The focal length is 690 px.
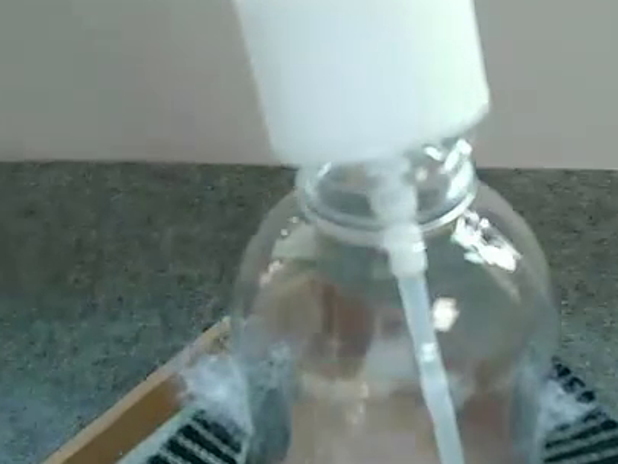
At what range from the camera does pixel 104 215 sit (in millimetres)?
407

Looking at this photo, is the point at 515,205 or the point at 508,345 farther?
the point at 515,205

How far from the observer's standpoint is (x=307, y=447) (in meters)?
0.105

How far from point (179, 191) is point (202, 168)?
23 millimetres

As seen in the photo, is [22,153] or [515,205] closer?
[515,205]

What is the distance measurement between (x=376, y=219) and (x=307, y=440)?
3.9cm

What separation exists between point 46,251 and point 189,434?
1.024ft

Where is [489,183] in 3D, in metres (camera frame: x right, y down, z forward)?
(0.103, -0.027, 0.390)

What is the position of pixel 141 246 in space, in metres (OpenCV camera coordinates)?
(-0.093, 0.008, 0.385)

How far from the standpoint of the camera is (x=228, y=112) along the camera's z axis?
40.3cm

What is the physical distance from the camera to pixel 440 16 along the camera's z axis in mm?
76

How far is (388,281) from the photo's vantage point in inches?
3.54

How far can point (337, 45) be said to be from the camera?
74 millimetres

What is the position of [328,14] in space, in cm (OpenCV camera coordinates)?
(0.2, -2.3, 7.3)

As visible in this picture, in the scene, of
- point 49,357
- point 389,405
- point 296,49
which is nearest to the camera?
point 296,49

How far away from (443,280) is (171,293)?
28.2 centimetres

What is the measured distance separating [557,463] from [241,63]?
0.319 meters

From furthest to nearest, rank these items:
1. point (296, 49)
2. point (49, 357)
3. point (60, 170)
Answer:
point (60, 170)
point (49, 357)
point (296, 49)

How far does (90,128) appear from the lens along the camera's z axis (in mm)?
427

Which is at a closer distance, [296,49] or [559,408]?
[296,49]

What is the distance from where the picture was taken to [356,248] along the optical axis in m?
0.090

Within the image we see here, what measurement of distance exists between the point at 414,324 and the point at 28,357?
29.3 cm

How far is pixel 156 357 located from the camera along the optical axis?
1.077 ft
